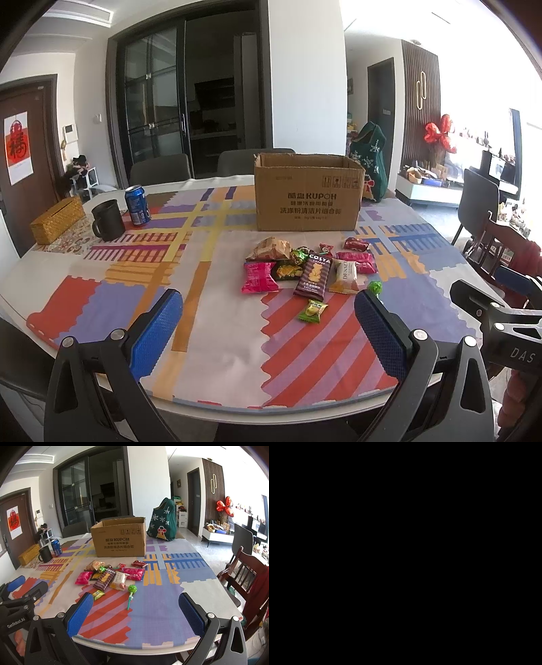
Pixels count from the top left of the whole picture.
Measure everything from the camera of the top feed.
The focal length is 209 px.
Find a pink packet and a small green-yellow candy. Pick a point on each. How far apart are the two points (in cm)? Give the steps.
Pink packet: pixel (258, 277), depth ≈ 31.2 cm
Small green-yellow candy: pixel (314, 310), depth ≈ 26.4 cm
Offset in the image plane ≈ 8.6 cm
Depth offset = 31.2 − 26.4 = 4.8 cm
Total distance = √(offset in the image plane² + depth offset²) = √(8.6² + 4.8²) = 9.8 cm
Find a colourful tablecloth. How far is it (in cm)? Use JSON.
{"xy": [216, 327], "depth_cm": 26.0}
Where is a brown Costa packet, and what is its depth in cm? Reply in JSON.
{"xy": [314, 274], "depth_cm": 32.3}
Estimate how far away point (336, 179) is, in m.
0.398
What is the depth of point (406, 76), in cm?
162.2
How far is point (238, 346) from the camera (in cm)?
23.4
